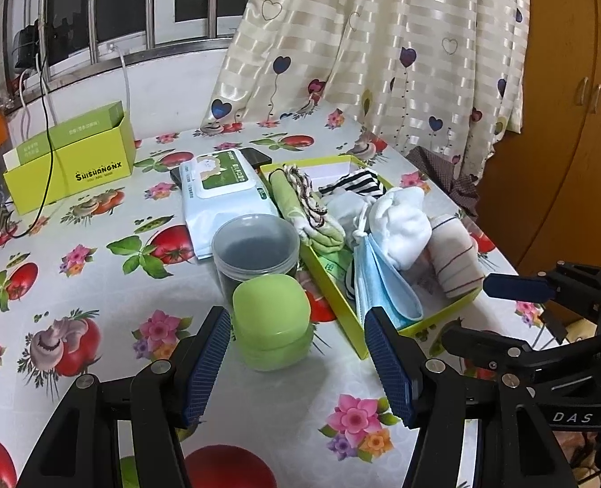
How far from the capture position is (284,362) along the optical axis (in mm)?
178

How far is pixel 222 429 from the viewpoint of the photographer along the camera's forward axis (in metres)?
0.154

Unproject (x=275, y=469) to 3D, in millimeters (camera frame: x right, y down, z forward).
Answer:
(-16, 149, 136)

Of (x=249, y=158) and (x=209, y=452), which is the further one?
(x=249, y=158)

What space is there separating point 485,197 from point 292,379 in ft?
3.383

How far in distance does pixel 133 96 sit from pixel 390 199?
584 millimetres

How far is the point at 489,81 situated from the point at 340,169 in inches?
26.84

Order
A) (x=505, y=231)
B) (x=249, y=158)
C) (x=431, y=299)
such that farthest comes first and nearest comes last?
(x=505, y=231) → (x=249, y=158) → (x=431, y=299)

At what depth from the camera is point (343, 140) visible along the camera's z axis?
513mm

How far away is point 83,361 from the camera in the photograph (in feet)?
0.557

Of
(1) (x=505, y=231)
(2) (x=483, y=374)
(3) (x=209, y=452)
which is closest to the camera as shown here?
(3) (x=209, y=452)

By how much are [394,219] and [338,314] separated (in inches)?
3.57

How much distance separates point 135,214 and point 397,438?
1.276 feet

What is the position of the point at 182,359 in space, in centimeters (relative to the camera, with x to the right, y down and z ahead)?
(-3.8, 3.8, 7.8)

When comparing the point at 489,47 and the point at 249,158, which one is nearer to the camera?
the point at 249,158

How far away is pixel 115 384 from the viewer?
0.065 meters

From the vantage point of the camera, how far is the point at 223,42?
1.537 ft

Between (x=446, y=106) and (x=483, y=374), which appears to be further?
(x=446, y=106)

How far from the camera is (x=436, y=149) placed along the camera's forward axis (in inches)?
30.99

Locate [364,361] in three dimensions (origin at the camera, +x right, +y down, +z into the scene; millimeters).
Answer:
(51, 94, 202)

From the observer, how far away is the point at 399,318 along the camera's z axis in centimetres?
19.6

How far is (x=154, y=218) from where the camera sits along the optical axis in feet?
1.059

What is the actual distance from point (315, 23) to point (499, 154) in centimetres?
77.1
